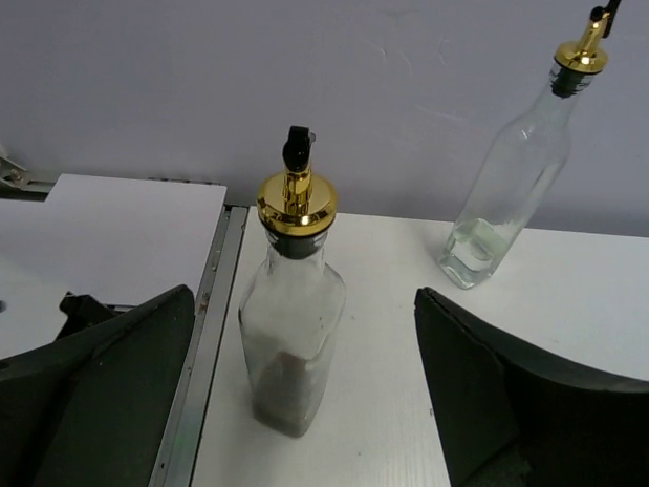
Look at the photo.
point-to-point distance the surface at [380, 302]–the surface at [135, 406]:
15 in
larger camera distance the surface at [558, 151] or the surface at [347, 173]:
the surface at [347, 173]
the surface at [41, 184] camera depth:
21 in
extra depth of the surface at [525, 140] over the surface at [135, 406]:
9 in
est. distance the surface at [41, 184] to the surface at [347, 173]:
16 in
distance camera to the surface at [96, 199]:
20 in
line length the surface at [558, 151] to the surface at [525, 140]:
1 in
